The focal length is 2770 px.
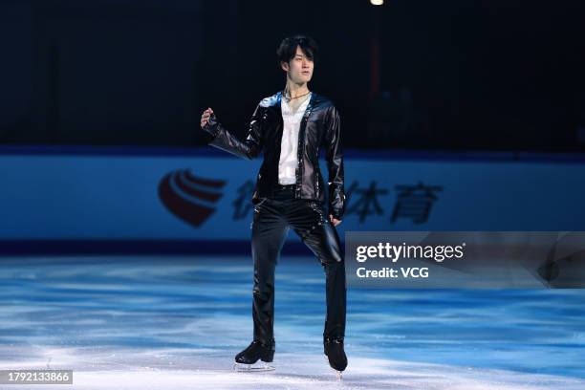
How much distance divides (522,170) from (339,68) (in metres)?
11.2

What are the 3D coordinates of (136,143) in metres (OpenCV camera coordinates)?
(-2.44, -0.80, 43.25)

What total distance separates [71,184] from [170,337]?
1324 cm

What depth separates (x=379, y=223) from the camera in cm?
3262

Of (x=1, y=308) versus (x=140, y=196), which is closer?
(x=1, y=308)

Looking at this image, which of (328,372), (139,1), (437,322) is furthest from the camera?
(139,1)

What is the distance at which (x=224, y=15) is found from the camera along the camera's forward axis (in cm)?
4187

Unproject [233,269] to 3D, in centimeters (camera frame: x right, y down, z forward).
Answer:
(-62, 78, 2936)

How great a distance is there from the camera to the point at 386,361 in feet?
57.6

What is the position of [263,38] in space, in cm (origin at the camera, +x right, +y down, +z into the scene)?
(-46, -245, 4341)

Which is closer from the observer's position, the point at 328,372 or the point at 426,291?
the point at 328,372

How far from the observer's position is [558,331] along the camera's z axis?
68.3 ft

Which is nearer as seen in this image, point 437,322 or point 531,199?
point 437,322

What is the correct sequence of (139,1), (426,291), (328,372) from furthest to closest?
(139,1) > (426,291) > (328,372)

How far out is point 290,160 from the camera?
15422mm

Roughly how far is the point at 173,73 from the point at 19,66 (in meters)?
2.43

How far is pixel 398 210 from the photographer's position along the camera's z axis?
32.7m

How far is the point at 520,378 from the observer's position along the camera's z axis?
1628cm

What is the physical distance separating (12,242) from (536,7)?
1567cm

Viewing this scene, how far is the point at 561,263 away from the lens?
20.8 m

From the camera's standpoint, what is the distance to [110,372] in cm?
1636

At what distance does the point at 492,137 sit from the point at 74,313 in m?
22.2

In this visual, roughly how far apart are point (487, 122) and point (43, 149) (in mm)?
13259
